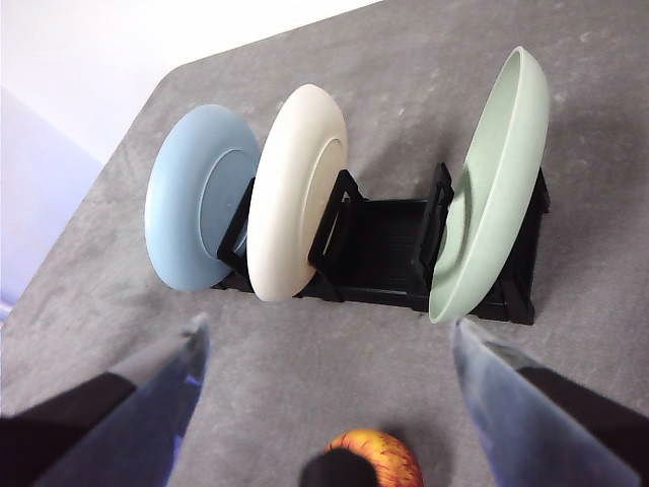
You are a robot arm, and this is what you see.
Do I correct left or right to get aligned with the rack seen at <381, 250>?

right

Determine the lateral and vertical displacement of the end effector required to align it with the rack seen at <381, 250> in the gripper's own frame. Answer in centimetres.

right 5.1 cm, down 10.4 cm

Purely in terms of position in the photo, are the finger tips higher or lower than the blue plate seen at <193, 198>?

lower

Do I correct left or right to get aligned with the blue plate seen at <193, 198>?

left

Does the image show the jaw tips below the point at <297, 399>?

no

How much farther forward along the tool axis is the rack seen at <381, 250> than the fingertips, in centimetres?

31.5 cm

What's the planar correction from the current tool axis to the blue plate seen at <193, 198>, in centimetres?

left 12.8 cm, down 4.3 cm

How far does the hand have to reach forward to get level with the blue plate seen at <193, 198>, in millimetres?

293 mm

